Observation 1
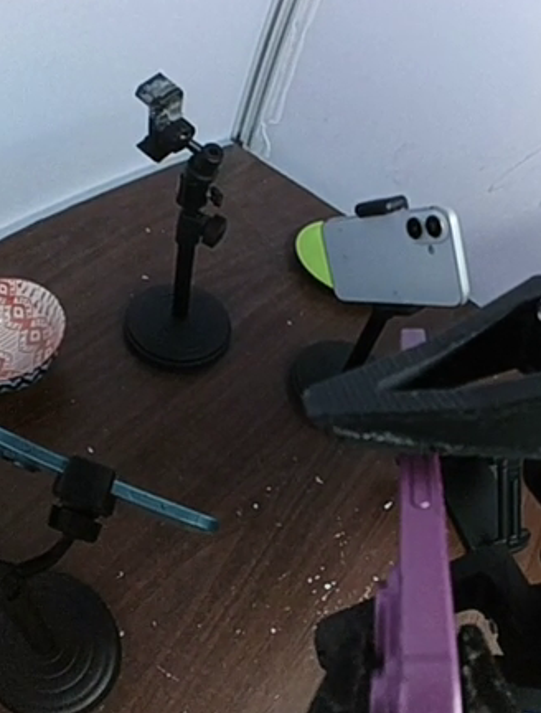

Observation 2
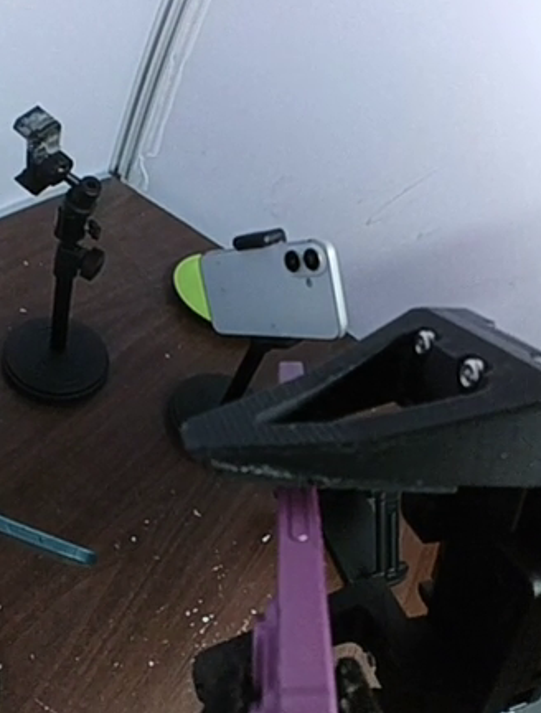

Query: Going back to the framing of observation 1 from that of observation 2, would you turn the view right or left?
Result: Left
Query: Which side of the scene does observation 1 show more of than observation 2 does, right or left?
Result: Left
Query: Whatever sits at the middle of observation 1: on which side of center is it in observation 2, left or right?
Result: Left
